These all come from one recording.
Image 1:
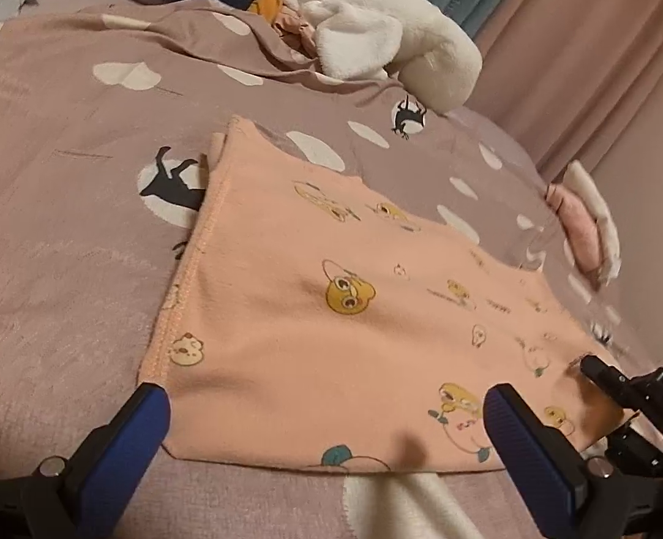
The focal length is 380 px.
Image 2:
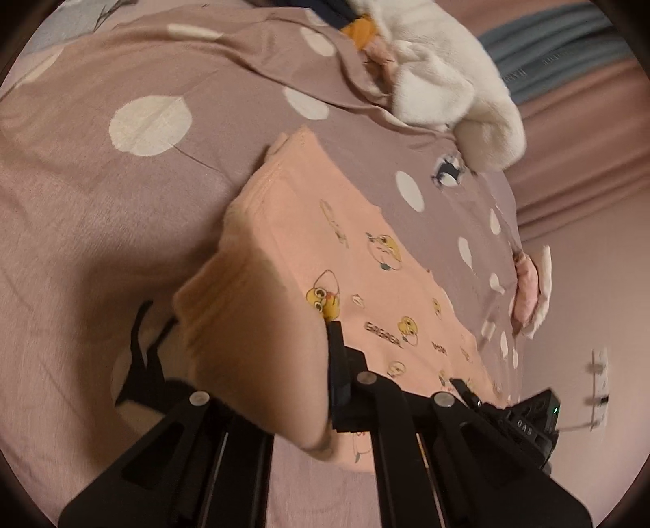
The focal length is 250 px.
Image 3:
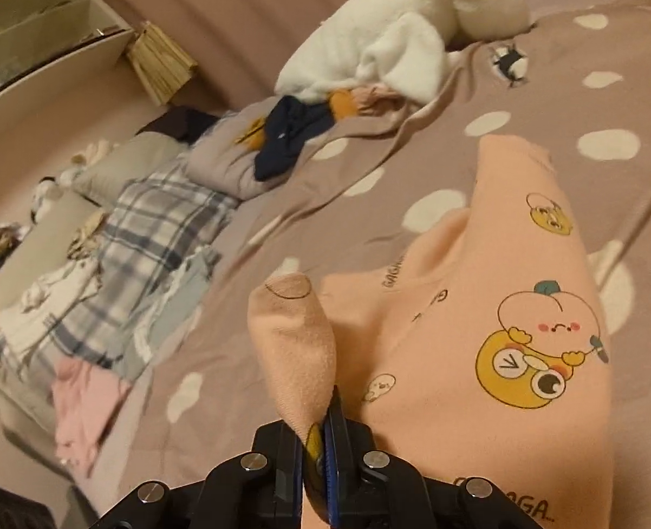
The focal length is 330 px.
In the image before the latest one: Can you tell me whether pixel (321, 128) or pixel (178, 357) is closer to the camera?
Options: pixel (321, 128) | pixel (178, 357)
pixel (178, 357)
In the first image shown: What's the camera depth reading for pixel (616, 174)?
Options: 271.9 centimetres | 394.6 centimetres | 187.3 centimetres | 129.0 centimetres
129.0 centimetres
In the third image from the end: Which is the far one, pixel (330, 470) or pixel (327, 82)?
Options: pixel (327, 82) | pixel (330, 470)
pixel (327, 82)
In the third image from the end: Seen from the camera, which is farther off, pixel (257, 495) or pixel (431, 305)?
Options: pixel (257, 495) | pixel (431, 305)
pixel (431, 305)
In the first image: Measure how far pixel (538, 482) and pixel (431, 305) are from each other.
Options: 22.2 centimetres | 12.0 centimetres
12.0 centimetres
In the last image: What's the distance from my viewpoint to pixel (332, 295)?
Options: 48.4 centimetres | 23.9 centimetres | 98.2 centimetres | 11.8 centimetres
23.9 centimetres
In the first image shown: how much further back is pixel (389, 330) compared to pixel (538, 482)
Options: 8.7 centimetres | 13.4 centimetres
8.7 centimetres
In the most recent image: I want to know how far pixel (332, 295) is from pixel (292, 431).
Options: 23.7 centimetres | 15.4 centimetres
15.4 centimetres
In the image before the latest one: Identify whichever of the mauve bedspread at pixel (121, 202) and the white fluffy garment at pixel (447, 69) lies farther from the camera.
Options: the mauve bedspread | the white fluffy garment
the white fluffy garment
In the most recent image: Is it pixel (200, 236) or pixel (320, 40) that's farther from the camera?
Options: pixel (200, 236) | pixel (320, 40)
pixel (200, 236)
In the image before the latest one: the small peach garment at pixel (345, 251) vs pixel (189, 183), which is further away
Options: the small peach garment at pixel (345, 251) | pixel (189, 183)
the small peach garment at pixel (345, 251)
